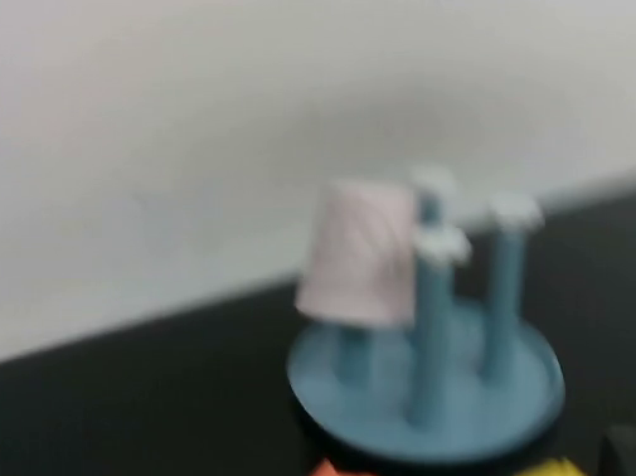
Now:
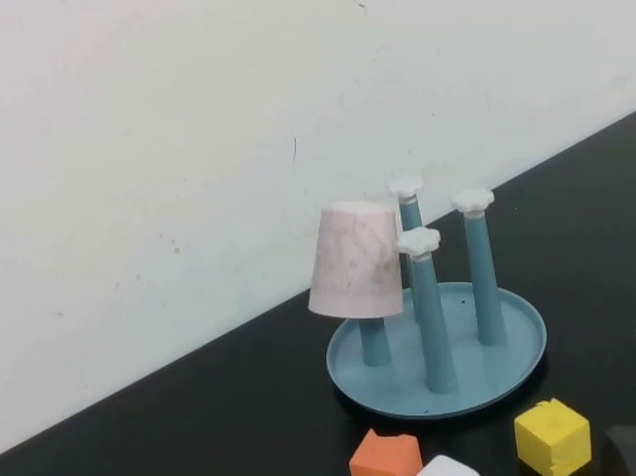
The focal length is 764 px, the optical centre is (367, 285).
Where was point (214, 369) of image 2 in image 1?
[159, 349]
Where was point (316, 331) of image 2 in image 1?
[288, 329]
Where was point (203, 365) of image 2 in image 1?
[147, 342]
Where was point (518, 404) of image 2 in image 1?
[516, 464]
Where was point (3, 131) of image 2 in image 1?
out of view
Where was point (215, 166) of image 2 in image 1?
[209, 112]
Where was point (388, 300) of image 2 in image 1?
[382, 305]
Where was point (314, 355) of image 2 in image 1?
[279, 356]
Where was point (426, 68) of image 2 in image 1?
[473, 56]
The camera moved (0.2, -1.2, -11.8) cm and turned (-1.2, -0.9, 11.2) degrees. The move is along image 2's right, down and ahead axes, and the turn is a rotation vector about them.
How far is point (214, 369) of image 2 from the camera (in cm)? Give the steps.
In image 1: (159, 349)
Lens distortion: small
With the camera's turn undone = (159, 349) rotated by (1.2, 0.9, -11.2) degrees = (187, 371)
Parallax in x = 187 - 214 = -27 px
Pixels from centre = 187 - 367 = -180 px
Depth = (focal length * move right - pixels from centre * move ahead) / parallax = (764 * 0.2 - (-180) * (-11.8)) / (-27) = (152.8 - 2124) / (-27) = -1971.2 / (-27) = 73.0 cm
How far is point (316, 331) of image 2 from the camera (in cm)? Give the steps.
In image 1: (288, 329)
Lens distortion: small
With the camera's turn undone = (288, 329) rotated by (1.2, 0.9, -11.2) degrees = (309, 326)
Parallax in x = 309 - 316 = -7 px, too small to triangulate
Depth: about 75.5 cm
